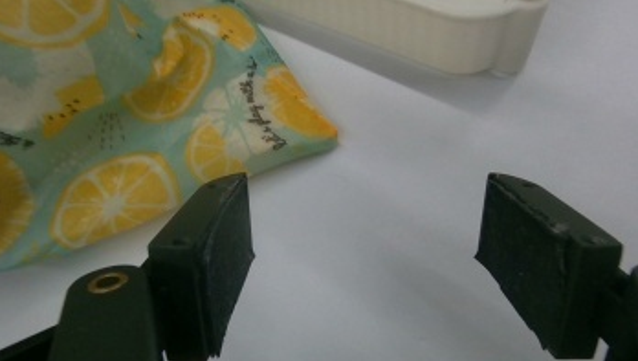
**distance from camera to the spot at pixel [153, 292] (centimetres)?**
7.1 cm

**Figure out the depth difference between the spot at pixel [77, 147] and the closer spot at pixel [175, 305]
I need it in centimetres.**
9.8 cm

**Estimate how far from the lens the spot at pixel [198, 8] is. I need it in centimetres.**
20.9 cm

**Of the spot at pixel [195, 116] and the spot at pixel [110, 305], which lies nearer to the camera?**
the spot at pixel [110, 305]

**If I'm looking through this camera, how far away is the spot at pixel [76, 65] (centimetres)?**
15.4 cm

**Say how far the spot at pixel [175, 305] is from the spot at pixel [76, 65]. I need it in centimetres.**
12.3 cm

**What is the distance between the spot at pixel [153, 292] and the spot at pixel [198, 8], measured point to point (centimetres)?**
17.8 cm

